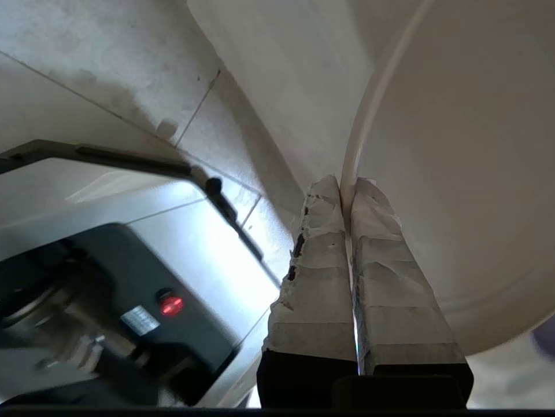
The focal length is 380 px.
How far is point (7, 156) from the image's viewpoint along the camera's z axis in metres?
0.424

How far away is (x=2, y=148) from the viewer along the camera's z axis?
1.972ft

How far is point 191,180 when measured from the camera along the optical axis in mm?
453

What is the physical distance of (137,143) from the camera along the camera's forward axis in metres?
0.648

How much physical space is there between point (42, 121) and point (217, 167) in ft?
0.880

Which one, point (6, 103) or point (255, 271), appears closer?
point (255, 271)

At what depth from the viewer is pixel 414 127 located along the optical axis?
151 millimetres

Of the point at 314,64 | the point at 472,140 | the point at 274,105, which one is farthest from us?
the point at 274,105

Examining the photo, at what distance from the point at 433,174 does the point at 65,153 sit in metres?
0.399

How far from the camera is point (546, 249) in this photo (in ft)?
0.614

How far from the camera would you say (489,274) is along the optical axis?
0.617 ft

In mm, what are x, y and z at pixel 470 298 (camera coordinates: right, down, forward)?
(100, 47, 187)

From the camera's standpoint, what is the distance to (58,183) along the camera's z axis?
0.420 metres

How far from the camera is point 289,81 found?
0.895 feet

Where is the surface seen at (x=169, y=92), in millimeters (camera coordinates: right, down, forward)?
(-175, -189, 638)

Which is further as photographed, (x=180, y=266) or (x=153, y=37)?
(x=153, y=37)

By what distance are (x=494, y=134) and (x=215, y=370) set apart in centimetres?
50.6

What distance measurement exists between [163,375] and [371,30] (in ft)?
1.681

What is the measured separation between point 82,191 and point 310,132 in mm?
267

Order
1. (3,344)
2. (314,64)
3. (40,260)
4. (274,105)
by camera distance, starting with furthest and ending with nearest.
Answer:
(40,260) > (274,105) > (3,344) > (314,64)

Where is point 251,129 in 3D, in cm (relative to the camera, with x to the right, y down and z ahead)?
(-4.5, -14.1, 68.4)

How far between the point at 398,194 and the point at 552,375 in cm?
40.8

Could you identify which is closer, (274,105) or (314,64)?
(314,64)
